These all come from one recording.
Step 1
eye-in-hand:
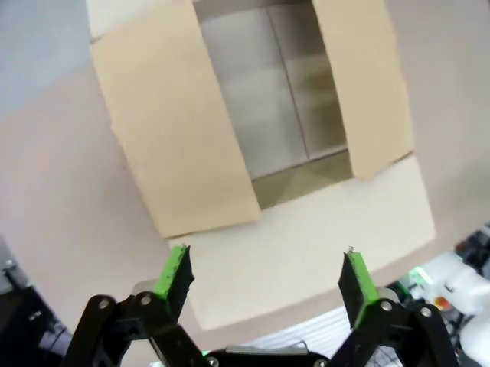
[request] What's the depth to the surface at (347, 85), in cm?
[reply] 26.4 cm
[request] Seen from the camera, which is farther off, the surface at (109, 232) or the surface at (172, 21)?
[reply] The surface at (109, 232)
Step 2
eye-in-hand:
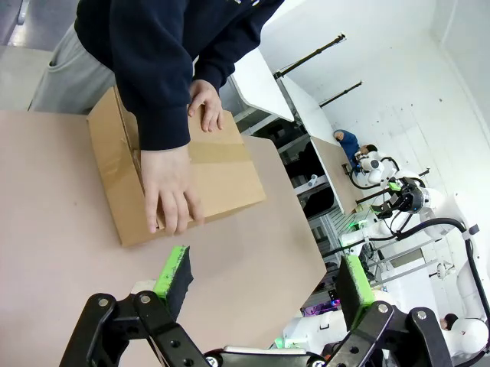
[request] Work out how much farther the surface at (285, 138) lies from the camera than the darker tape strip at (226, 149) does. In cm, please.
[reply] 239.8 cm
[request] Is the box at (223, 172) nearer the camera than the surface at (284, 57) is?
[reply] Yes
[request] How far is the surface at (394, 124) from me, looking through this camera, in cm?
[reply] 281.5 cm
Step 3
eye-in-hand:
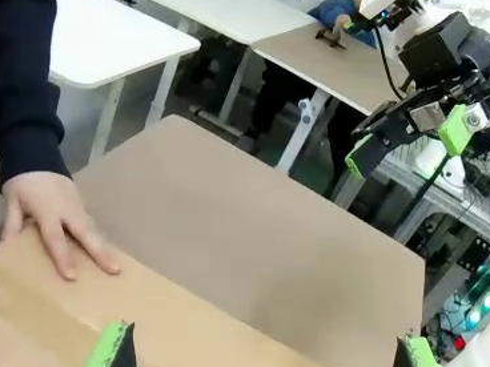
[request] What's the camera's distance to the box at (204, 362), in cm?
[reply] 41.0 cm
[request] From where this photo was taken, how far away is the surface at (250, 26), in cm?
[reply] 187.9 cm
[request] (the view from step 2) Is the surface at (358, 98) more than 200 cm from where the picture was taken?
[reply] Yes
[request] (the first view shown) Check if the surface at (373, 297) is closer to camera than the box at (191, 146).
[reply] Yes
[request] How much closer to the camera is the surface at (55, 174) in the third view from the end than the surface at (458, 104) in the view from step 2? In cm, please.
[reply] 200.8 cm
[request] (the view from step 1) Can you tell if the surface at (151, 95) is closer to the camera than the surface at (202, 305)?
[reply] Yes
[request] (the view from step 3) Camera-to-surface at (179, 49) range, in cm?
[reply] 130.5 cm
